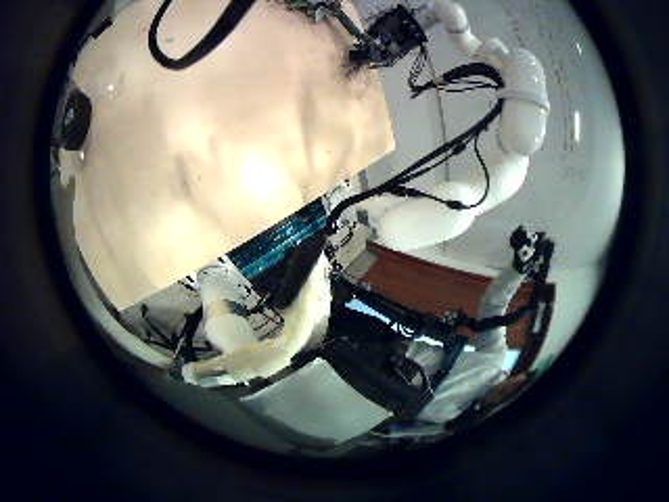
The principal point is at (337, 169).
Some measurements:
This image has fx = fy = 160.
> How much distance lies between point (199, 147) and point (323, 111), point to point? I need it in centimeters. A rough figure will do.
roughly 33 centimeters
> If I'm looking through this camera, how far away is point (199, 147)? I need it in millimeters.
roughly 250 millimeters
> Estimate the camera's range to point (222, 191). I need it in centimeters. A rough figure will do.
roughly 28 centimeters
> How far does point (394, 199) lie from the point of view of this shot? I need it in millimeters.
roughly 391 millimeters
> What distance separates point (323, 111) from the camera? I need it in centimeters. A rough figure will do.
roughly 45 centimeters
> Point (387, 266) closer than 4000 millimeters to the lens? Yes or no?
yes
